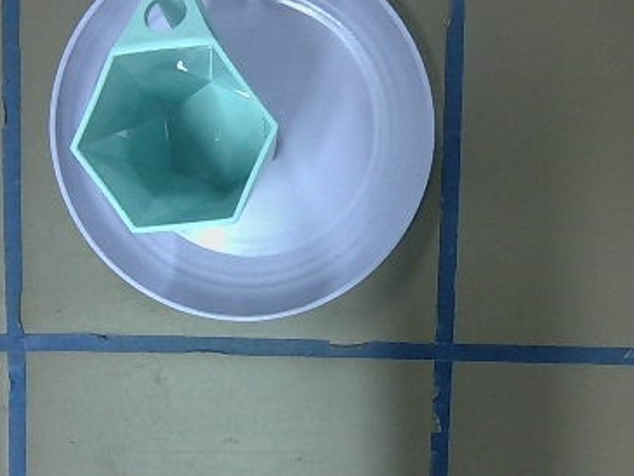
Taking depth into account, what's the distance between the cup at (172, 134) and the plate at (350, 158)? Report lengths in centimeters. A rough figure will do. 10
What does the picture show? A teal hexagonal cup with a holed tab sits on a round, pale lavender plate, on a brown surface marked with blue tape lines.
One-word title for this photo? Tableware
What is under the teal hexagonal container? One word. Plate
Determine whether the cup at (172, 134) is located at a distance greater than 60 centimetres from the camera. no
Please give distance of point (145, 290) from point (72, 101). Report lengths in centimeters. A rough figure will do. 11
